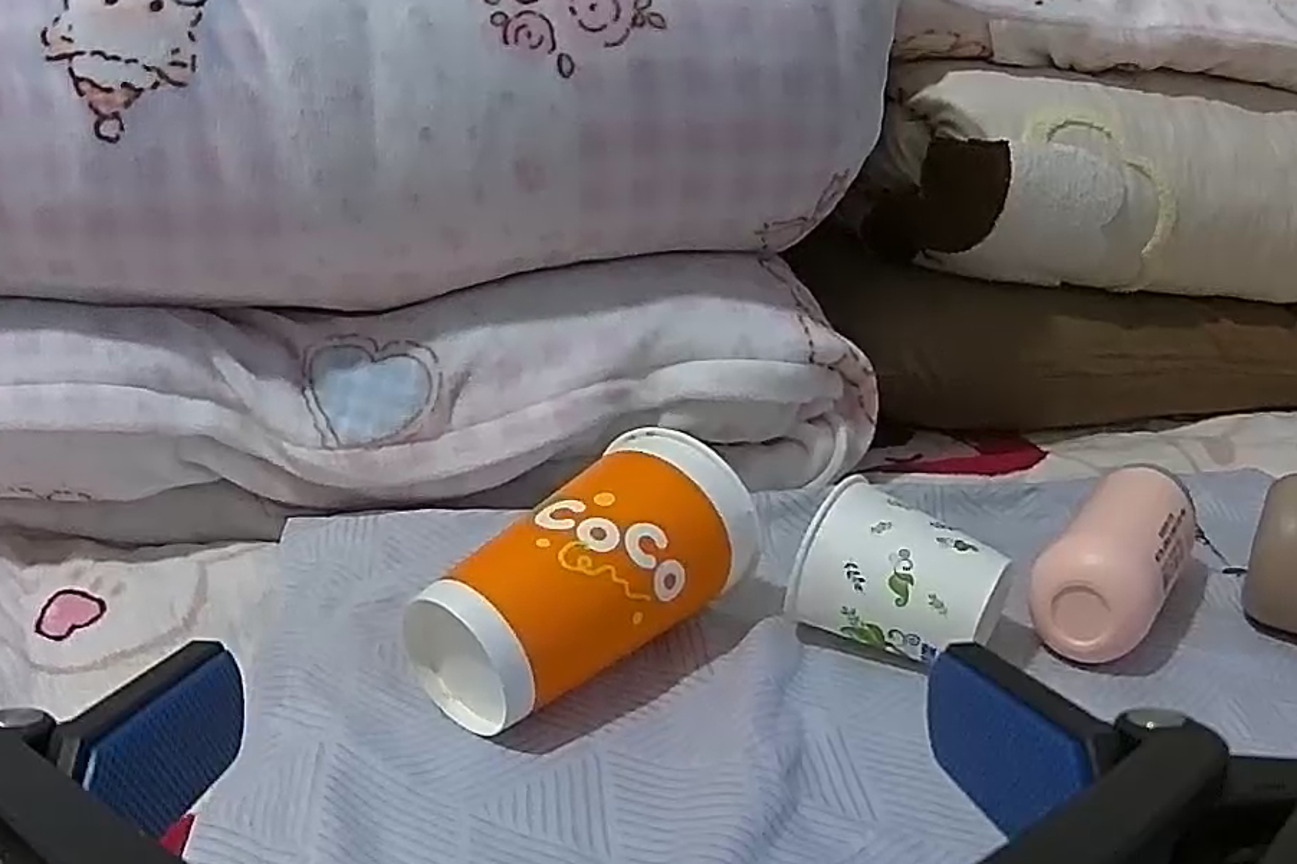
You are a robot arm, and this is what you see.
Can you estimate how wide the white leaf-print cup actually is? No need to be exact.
2 inches

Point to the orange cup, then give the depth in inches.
(588, 580), 15 inches

